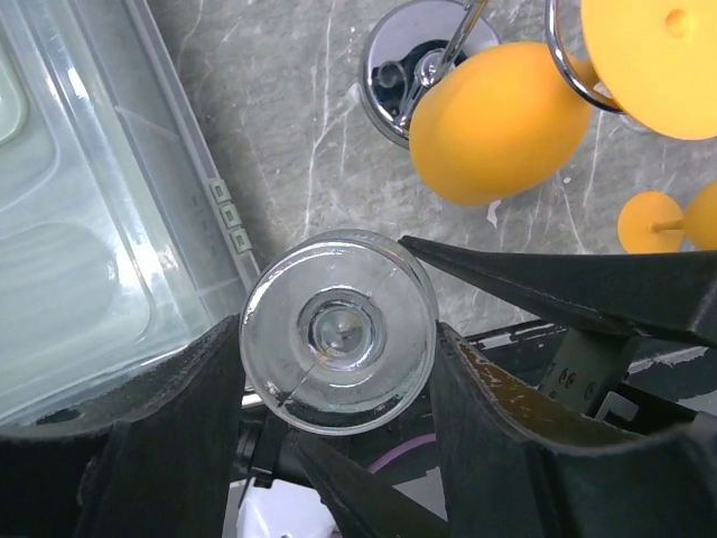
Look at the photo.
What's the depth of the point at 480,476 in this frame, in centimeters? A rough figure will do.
~9 cm

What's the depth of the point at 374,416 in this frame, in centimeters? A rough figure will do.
~13 cm

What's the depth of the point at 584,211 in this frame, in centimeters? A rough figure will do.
~50 cm

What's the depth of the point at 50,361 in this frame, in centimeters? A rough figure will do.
~27 cm

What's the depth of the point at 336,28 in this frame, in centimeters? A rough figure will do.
~47 cm

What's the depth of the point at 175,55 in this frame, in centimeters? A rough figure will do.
~46 cm

